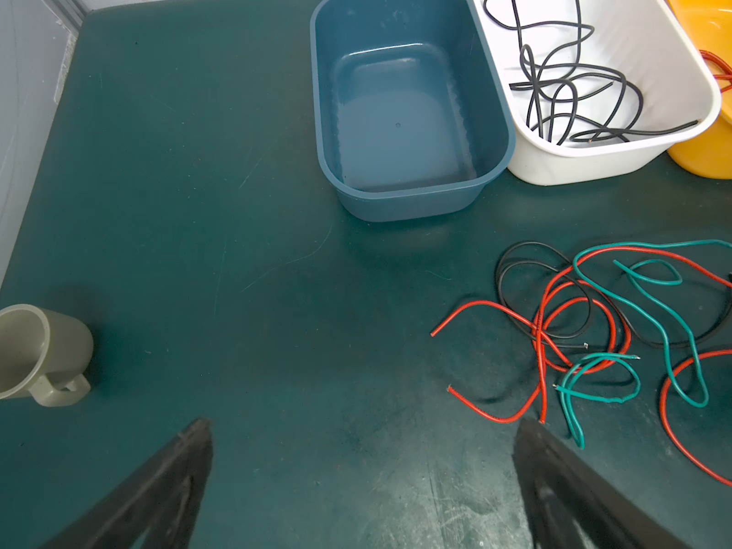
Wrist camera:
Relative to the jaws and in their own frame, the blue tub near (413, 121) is 2.5in right, 2.7in up and 12.1in forward.
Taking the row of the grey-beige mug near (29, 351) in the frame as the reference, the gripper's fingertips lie below it.
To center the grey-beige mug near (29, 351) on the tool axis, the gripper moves 11.3in left and 3.8in down.
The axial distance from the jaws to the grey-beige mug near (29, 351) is 5.9in.
